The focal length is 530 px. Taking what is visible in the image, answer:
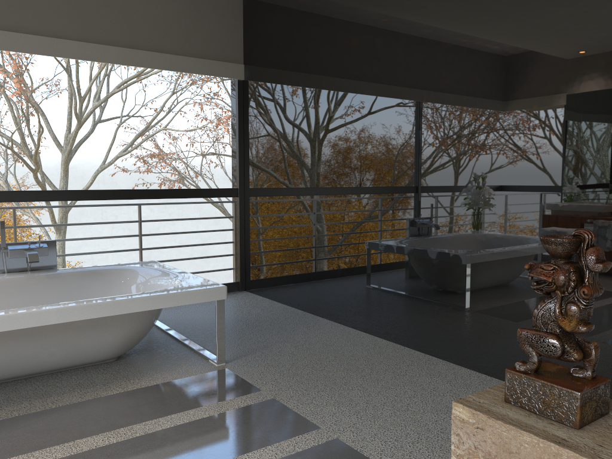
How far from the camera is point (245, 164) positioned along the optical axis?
5.46 meters

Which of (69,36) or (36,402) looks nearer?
(36,402)

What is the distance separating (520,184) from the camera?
115 inches

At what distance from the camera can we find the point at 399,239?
3711mm

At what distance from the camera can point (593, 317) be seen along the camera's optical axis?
8.67 feet

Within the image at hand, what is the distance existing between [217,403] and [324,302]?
1.81m

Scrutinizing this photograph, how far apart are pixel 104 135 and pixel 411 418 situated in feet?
17.0

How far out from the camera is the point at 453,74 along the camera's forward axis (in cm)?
326

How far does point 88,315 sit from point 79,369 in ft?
2.06

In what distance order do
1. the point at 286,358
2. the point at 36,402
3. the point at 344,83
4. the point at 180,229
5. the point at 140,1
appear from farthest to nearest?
the point at 180,229, the point at 140,1, the point at 344,83, the point at 286,358, the point at 36,402

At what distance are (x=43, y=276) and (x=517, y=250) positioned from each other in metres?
3.17

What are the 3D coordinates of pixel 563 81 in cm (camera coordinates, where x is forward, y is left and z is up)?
(271, -131, 73)

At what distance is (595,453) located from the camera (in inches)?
36.2

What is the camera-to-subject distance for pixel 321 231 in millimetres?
4443

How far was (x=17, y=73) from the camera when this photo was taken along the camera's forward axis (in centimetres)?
1261

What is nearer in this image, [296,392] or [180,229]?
[296,392]

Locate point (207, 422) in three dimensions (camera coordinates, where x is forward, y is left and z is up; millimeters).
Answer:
(2560, 478, -959)

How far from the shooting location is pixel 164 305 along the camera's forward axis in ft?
10.2

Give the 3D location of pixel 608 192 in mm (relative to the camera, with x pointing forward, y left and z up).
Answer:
(2554, -1459, 152)

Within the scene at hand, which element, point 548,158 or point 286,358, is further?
point 286,358

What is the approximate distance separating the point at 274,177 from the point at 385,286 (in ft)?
5.63

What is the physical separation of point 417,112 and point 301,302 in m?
2.05

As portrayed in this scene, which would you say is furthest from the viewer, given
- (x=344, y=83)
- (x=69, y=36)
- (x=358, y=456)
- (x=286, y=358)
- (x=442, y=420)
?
(x=69, y=36)
